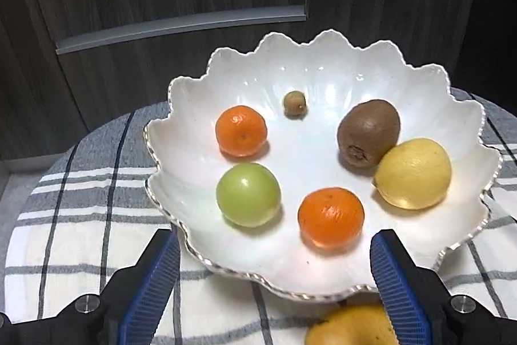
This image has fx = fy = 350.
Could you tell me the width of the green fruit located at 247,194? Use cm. I'd put it at 4.8 cm.
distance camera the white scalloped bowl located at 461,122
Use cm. About 28.5 cm from the camera.
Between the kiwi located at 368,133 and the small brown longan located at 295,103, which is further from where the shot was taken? The small brown longan, I'd say.
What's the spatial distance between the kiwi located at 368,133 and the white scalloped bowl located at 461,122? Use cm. 9.3 cm or so.
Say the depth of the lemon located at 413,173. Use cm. The lemon located at 413,173 sits about 24.6 cm away.
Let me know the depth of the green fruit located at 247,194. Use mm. 245 mm or so.
